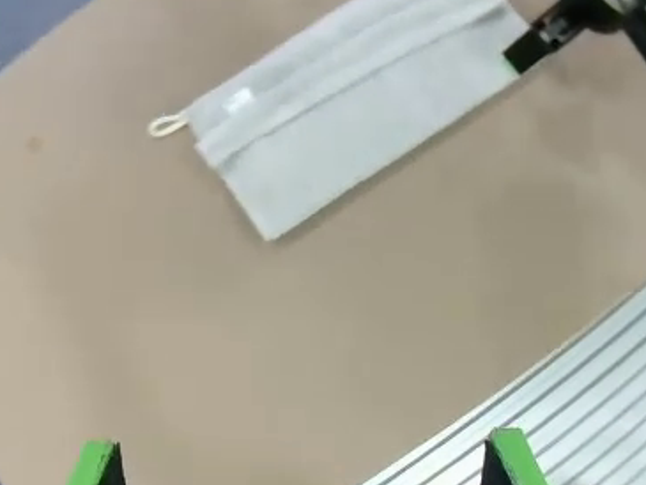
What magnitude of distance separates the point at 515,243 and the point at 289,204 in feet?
0.767

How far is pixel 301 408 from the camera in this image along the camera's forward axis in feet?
2.070

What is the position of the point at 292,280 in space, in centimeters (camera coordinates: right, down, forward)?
(-3.0, 3.8, 63.9)

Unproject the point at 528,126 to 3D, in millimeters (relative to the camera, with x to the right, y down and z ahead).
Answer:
(215, -123, 644)

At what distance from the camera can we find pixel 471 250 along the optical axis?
2.094 feet

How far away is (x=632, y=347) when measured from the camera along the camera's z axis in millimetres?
766

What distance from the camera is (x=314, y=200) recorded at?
64.3 centimetres

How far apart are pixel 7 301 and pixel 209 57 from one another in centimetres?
34.3

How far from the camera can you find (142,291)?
0.641 metres

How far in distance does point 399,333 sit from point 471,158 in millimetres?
193

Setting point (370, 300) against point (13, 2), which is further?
point (13, 2)

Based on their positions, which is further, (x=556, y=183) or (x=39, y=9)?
(x=39, y=9)

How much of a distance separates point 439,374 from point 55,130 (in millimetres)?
483

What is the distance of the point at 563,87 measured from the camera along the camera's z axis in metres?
0.646

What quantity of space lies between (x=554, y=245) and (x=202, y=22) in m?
0.439

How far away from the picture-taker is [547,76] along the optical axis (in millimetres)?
647

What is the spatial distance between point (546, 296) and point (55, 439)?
54.3 cm

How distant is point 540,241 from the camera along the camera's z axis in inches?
25.10

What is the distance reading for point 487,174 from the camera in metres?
0.642

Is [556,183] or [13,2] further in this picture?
[13,2]

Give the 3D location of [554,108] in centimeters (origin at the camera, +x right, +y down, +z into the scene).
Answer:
(24.6, -14.3, 64.5)
